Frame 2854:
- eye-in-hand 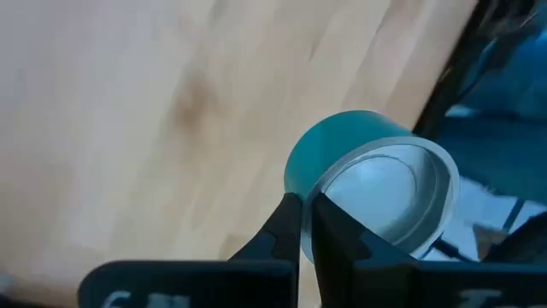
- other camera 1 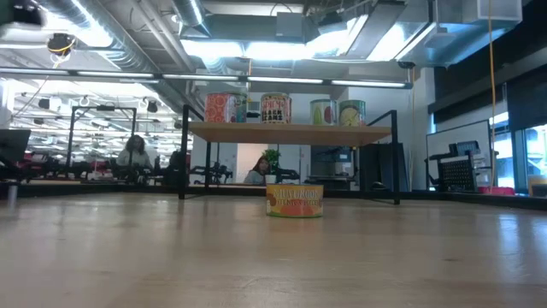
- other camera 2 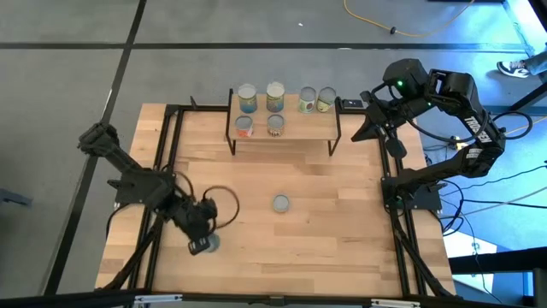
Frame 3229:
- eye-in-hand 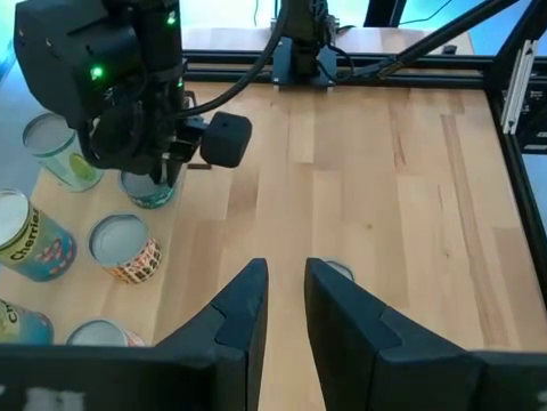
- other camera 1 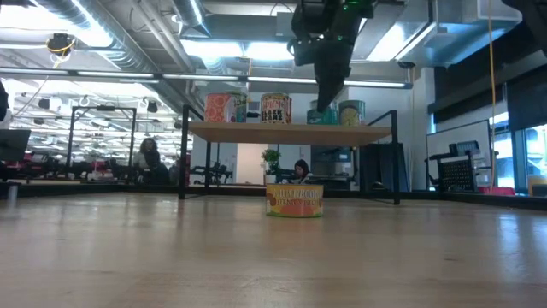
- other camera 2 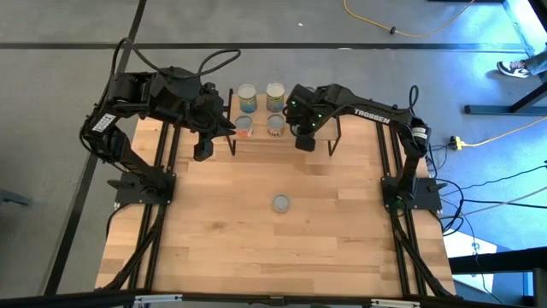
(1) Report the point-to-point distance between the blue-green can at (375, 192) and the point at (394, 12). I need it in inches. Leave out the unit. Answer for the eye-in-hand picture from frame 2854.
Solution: 8.7
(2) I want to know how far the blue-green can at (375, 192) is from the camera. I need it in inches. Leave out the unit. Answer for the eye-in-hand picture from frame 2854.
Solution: 4.9
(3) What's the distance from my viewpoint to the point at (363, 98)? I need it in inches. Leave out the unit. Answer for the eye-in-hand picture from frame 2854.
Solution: 10.9
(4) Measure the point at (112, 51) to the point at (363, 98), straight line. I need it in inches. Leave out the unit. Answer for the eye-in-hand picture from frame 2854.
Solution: 8.8
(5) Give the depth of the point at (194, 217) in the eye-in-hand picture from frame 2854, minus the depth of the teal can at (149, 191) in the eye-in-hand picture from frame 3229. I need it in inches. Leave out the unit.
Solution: -7.0
